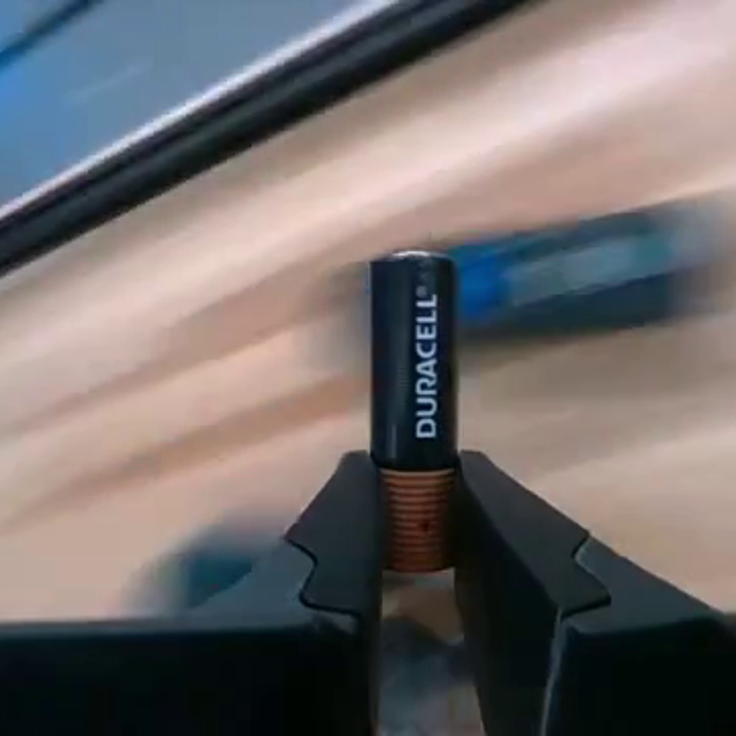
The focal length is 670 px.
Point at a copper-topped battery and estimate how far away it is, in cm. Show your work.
Position in the image: (416, 440)
Edges: (412, 252), (416, 571)
Size in the image = sqrt((416 - 412)^2 + (571 - 252)^2) = 319 px
True size: about 4.5 cm
Depth = focal length * true size / size in the image = 670 * 4.5 / 319 = 9.5 cm
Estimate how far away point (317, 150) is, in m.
0.299
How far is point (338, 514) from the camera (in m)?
0.080
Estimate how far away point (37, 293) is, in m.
0.349
